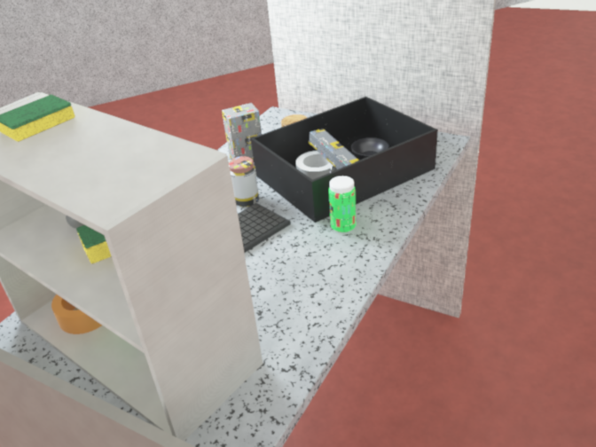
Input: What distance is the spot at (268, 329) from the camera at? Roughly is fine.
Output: 1.2 meters
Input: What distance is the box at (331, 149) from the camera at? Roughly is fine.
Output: 1.5 meters
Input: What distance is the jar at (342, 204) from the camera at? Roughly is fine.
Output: 1.4 meters
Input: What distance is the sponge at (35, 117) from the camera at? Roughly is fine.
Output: 0.9 meters
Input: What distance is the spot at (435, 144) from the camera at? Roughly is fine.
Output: 1.6 meters
